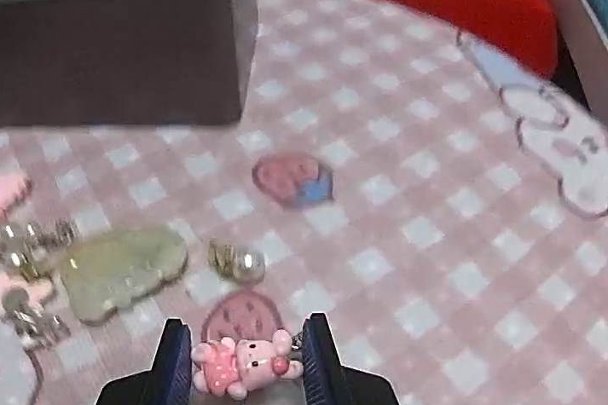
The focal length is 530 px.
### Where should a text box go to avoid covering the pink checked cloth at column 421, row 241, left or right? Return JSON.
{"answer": "left"}

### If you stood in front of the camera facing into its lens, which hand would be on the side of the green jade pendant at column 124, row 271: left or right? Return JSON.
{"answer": "right"}

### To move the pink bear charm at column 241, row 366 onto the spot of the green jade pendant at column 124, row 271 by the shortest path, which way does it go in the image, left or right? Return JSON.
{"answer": "left"}

